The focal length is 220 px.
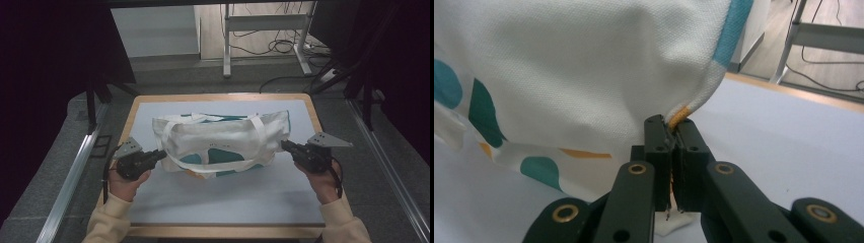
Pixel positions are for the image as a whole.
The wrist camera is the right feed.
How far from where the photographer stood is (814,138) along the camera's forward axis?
0.29m

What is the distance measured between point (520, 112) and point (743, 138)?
268 millimetres

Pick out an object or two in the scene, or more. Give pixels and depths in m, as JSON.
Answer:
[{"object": "bag", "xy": [586, 76], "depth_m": 0.142}]

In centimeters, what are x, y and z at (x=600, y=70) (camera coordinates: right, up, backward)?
(-3.0, 3.2, -13.9)

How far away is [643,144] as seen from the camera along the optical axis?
0.13 metres

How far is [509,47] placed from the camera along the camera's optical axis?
138mm

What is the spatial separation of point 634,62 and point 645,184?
74 mm

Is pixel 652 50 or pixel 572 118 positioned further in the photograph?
pixel 572 118

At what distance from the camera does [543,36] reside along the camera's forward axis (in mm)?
132

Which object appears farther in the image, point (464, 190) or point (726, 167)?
point (464, 190)

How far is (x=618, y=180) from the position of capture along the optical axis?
0.216 feet

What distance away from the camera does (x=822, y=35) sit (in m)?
1.36

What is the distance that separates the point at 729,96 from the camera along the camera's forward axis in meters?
0.38

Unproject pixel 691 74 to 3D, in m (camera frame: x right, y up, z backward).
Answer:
(0.019, 0.021, -0.099)

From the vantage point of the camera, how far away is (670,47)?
11.9cm

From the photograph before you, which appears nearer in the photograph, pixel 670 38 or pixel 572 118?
pixel 670 38

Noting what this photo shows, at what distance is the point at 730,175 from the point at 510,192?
281 mm
